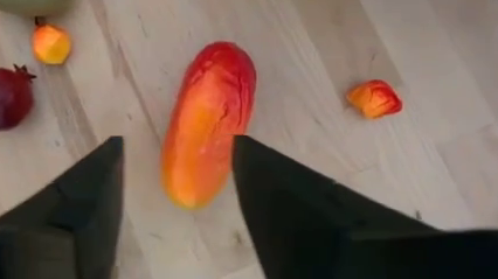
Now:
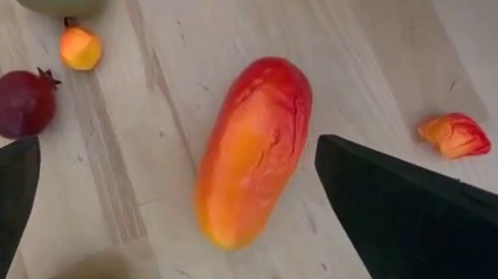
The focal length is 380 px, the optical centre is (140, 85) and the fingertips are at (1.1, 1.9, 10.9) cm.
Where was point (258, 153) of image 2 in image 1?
[211, 124]
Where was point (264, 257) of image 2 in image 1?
[225, 214]
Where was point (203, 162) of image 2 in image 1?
[167, 137]
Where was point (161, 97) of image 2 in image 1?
[127, 84]
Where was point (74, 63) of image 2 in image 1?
[46, 58]
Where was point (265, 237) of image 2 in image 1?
[224, 196]
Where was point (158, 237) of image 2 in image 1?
[133, 207]
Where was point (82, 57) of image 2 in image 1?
[53, 52]
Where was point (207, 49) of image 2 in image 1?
[165, 38]
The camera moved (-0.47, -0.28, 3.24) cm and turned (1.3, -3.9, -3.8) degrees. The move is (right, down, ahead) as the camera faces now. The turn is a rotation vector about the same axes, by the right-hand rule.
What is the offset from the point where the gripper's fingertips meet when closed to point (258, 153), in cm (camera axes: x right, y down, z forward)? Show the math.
Match in image 1: (211, 124)
Lens distortion: small
Corrected for the turn = (211, 124) rotated by (-1.3, 3.9, 3.8) degrees = (235, 139)
Disparity in x = 235 - 258 = -23 px
Pixels from centre = 235 - 140 = 95 px
Depth = (focal length * move right - pixels from centre * move ahead) / disparity = (380 * (-0.47) - 95 * 3.24) / (-23) = (-178.6 - 307.8) / (-23) = -486.4 / (-23) = 21.1 cm
Right of the camera = (x - centre x) * depth / focal length = (258 - 140) * 21.1 / 380 = 6.6 cm
Down from the camera = (y - centre y) * depth / focal length = (153 - 85) * 21.1 / 380 = 3.8 cm
Offset = (right, down, depth) - fingertips = (6.6, 3.8, 21.1) - (1.1, 1.9, 10.9) = (5.5, 1.9, 10.2) cm
Would closing now pinch that exact spot? no
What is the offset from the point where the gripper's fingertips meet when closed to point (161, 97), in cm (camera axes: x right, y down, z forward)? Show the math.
Match in image 1: (127, 84)
Lens distortion: small
Corrected for the turn = (127, 84) rotated by (-1.3, 3.9, 3.8) degrees = (153, 93)
Disparity in x = 153 - 161 = -8 px, too small to triangulate
Depth by eye ≈ 27.5 cm
Right of the camera = (x - centre x) * depth / focal length = (161 - 140) * 27.5 / 380 = 1.5 cm
Down from the camera = (y - centre y) * depth / focal length = (97 - 85) * 27.5 / 380 = 0.9 cm
Offset = (right, down, depth) - fingertips = (1.5, 0.9, 27.5) - (1.1, 1.9, 10.9) = (0.4, -1.0, 16.6) cm
Would closing now pinch that exact spot? no
